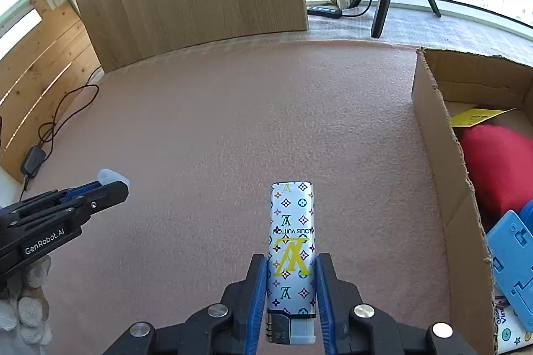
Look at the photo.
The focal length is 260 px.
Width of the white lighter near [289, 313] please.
2.2 centimeters

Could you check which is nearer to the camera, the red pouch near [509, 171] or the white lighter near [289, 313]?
The white lighter

